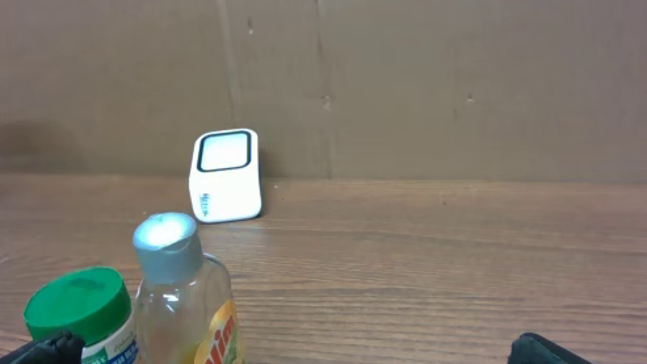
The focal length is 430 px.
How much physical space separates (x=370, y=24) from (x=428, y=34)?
7.4 cm

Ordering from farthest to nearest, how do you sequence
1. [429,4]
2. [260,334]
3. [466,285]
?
[429,4]
[466,285]
[260,334]

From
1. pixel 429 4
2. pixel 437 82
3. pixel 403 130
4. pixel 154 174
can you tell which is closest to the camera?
pixel 429 4

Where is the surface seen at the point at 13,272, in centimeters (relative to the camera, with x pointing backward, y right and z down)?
(-47.8, -36.4, 10.6)

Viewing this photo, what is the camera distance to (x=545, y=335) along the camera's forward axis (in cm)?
33.3

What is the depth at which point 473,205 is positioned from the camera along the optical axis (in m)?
0.54

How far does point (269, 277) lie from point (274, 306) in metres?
0.05

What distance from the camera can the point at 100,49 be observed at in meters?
0.68

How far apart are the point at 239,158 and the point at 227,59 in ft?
0.54

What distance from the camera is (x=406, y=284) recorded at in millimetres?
406

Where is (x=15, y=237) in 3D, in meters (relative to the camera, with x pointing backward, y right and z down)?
(-0.562, -0.425, 0.076)

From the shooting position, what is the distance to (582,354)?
0.32 m

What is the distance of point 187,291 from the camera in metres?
0.21

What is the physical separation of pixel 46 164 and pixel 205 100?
40.8 centimetres

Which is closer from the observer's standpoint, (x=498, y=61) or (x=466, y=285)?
(x=466, y=285)

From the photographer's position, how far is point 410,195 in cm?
57.9

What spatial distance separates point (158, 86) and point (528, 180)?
572 mm

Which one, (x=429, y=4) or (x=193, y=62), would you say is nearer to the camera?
(x=429, y=4)

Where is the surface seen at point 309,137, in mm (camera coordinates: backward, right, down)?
(-645, -22, -67)

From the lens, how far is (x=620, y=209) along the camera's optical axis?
1.644ft

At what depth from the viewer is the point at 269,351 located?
34.0 cm

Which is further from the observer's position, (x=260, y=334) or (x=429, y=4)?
(x=429, y=4)

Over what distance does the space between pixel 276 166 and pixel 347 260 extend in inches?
10.82
